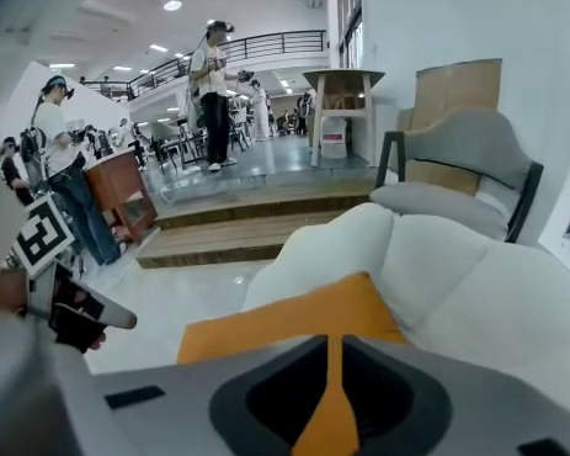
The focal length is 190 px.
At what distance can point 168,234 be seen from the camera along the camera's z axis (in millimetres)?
1356

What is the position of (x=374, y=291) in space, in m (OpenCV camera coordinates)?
(0.208, 0.150, 0.385)

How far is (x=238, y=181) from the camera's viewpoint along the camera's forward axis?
1589 mm

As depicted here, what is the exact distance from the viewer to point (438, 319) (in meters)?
0.283

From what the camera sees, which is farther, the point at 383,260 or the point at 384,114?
the point at 384,114

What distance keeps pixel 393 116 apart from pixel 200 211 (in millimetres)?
1618

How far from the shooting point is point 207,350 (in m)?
0.367

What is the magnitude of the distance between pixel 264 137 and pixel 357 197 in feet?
15.600

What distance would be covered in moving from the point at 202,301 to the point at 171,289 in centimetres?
26.1

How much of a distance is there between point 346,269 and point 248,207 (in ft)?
3.105

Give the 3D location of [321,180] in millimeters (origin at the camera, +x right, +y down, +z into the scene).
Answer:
(295, -397, 1501)

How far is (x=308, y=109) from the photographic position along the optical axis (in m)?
5.002

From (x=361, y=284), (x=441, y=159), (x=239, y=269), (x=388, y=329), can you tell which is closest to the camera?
(x=388, y=329)

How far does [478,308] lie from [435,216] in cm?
23.5

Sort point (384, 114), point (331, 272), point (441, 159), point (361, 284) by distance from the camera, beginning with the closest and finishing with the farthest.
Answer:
point (361, 284), point (331, 272), point (441, 159), point (384, 114)

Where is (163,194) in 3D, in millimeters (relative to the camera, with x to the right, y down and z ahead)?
(-1176, -332, 1715)

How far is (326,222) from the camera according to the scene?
44.13 inches

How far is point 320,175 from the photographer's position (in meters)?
1.491

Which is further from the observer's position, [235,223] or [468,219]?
[235,223]

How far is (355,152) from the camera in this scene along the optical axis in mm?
2097

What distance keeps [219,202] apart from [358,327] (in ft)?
4.383

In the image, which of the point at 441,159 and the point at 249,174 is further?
the point at 249,174

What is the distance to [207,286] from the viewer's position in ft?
3.116
